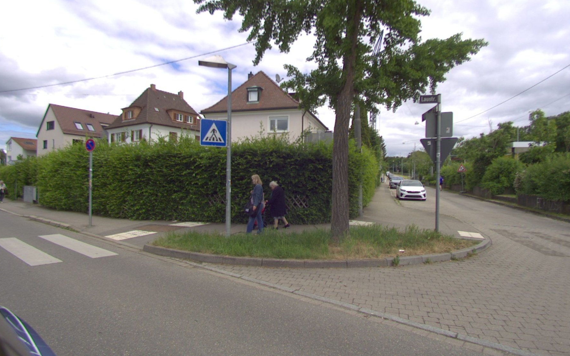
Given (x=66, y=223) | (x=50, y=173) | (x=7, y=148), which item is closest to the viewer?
(x=66, y=223)

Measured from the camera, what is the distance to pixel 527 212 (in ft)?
54.0

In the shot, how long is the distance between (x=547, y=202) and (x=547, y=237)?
365 inches

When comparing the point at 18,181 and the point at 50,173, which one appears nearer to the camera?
the point at 50,173

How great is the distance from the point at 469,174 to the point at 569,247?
978 inches

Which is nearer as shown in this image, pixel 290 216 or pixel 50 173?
pixel 290 216

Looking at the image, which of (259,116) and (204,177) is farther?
(259,116)

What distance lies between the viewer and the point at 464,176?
110ft

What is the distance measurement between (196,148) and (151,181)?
2195 mm

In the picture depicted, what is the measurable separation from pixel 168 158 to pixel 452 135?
28.5ft

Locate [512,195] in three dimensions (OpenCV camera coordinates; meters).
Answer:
(15.31, 1.16, 21.80)

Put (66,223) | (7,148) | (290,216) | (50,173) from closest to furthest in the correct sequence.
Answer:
(290,216), (66,223), (50,173), (7,148)

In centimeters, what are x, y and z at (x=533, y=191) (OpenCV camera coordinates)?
(1388, 75, 1807)

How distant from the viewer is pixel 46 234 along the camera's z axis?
9140 millimetres

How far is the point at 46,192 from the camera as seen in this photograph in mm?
17563

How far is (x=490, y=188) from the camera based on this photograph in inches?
969

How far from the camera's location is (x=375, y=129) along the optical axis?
34.3 metres

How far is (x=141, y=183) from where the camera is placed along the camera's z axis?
1149cm

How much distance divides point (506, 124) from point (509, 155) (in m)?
2.50

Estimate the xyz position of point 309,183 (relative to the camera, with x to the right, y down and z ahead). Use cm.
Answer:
(78, 18, 1019)

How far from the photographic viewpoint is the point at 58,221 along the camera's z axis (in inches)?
446

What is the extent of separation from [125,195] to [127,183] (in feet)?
1.53

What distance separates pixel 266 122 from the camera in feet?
90.8
